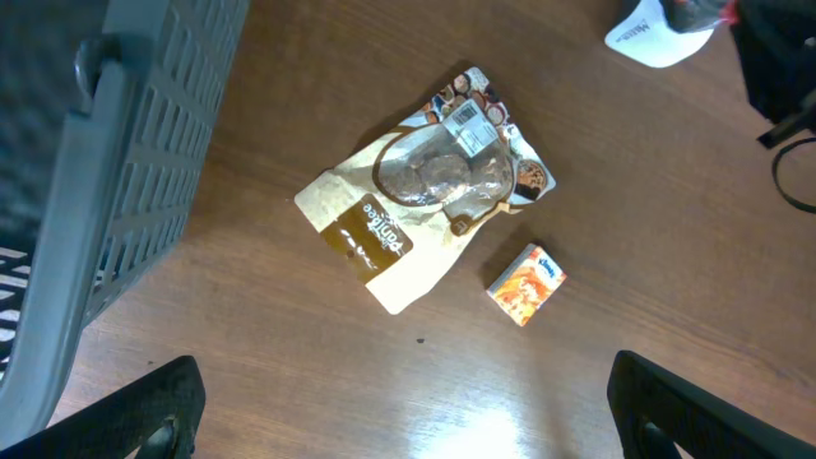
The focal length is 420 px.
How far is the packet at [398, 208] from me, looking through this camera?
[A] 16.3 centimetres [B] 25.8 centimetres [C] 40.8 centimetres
C
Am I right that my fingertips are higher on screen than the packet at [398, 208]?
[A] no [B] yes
A
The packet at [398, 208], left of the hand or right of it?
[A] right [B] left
B
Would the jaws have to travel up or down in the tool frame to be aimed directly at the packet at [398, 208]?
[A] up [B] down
B
